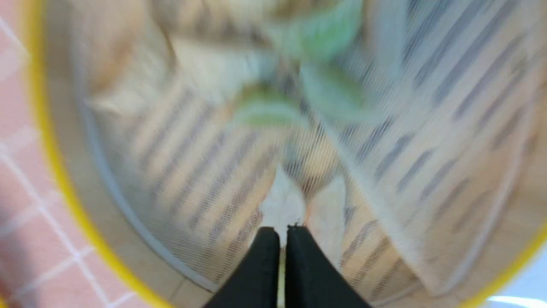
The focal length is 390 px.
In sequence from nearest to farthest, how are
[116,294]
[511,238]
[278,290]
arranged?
1. [278,290]
2. [511,238]
3. [116,294]

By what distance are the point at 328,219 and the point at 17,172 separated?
19.7cm

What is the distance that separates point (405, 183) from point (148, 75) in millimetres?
149

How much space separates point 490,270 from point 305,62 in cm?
14.1

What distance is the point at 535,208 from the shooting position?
196mm

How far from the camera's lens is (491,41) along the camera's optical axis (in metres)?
0.201

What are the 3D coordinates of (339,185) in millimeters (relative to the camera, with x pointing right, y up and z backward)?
(35, -15, -212)

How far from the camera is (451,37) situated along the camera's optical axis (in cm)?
20.2

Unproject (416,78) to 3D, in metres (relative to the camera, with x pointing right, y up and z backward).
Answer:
(0.075, 0.043, -0.207)

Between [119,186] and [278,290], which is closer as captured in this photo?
[278,290]

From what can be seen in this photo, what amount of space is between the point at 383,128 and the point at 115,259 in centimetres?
15.4

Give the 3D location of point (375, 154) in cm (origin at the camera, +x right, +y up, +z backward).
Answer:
(5.5, 0.2, -21.2)

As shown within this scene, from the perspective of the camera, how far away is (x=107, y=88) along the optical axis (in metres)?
0.196

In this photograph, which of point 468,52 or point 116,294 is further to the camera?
point 116,294

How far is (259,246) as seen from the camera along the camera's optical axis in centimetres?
10.0

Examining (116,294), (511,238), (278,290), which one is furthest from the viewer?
(116,294)

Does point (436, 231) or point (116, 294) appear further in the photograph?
point (116, 294)

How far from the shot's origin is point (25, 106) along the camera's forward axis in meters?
0.239

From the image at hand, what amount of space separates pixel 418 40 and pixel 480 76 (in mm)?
39

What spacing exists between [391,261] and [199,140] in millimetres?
126

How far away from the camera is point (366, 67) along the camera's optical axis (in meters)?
0.201

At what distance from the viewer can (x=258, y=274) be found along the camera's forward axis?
0.282 ft

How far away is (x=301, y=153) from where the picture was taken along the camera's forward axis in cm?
21.1
